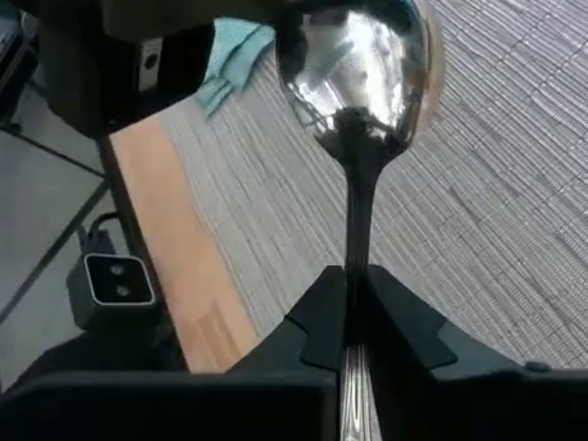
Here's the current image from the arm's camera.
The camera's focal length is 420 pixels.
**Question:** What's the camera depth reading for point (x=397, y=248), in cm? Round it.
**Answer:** 22

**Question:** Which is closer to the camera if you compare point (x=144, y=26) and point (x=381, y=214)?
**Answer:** point (x=144, y=26)

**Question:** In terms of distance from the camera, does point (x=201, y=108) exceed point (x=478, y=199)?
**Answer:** Yep

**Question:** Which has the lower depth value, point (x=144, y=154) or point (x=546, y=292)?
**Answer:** point (x=546, y=292)

